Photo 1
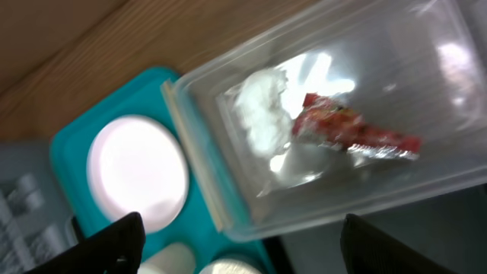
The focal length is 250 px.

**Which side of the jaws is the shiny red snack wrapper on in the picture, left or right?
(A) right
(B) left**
(A) right

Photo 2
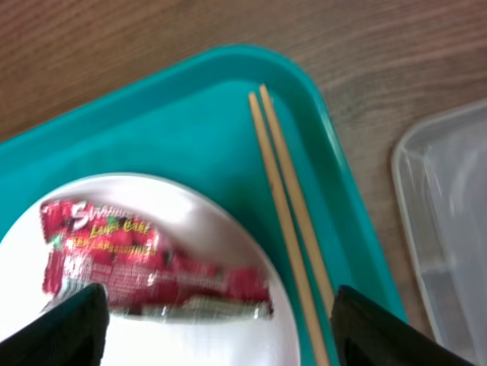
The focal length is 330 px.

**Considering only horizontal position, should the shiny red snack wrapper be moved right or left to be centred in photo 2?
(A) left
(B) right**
(B) right

